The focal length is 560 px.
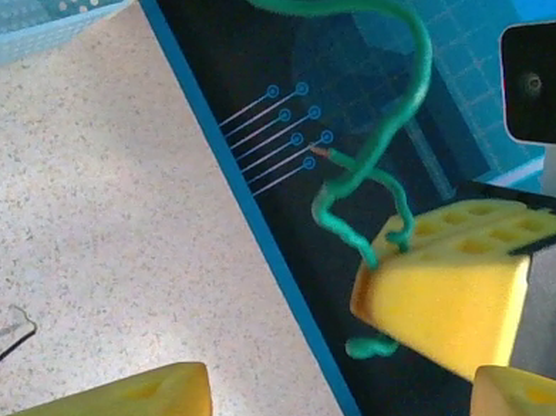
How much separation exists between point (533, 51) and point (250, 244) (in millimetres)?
550

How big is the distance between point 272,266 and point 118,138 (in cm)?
26.3

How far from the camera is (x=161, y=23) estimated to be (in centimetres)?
80.5

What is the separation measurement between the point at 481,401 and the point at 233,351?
513 millimetres

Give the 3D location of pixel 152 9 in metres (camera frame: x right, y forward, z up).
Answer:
(-0.179, 0.807, 0.287)

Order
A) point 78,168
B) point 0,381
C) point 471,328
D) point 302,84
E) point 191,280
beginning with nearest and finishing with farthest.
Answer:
point 471,328 → point 0,381 → point 78,168 → point 191,280 → point 302,84

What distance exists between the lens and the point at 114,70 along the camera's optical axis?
25.09 inches

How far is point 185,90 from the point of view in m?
0.77

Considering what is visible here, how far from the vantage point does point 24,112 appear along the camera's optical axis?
0.50 m

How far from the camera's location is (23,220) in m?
0.45

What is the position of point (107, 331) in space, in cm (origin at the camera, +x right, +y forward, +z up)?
(-13.7, 46.5, -10.0)

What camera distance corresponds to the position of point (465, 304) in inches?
5.07

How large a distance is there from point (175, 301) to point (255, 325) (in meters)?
0.12

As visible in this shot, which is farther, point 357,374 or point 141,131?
point 357,374

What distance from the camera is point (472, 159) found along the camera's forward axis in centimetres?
64.8

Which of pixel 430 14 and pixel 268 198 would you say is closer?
pixel 430 14

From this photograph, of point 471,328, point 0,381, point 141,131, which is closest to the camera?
point 471,328

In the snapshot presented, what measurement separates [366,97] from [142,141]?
279mm

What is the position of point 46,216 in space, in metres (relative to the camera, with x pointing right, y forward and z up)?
(-0.187, 0.468, -0.007)

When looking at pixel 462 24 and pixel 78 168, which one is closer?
pixel 78 168

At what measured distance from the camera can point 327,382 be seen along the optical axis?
717 millimetres

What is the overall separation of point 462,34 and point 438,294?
22.98 inches

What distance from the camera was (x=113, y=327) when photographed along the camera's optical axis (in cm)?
47.1
